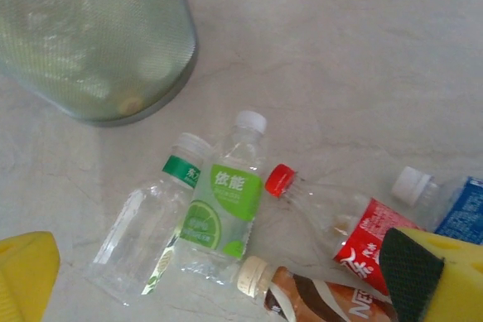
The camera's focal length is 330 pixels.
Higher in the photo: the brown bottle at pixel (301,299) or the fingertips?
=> In the photo, the fingertips appear higher than the brown bottle at pixel (301,299).
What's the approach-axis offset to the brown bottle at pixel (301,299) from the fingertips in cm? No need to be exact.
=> Something like 10cm.
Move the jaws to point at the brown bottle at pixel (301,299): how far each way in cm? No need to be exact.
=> The move is 7cm right and 16cm down.
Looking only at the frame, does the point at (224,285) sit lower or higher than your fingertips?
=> The point at (224,285) is lower in the frame.
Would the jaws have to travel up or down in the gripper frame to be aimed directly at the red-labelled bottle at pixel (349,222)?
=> Shift down.
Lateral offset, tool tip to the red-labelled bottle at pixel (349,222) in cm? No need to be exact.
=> Probably 10cm right.
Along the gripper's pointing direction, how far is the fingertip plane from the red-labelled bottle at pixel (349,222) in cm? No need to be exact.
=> The red-labelled bottle at pixel (349,222): 13cm.
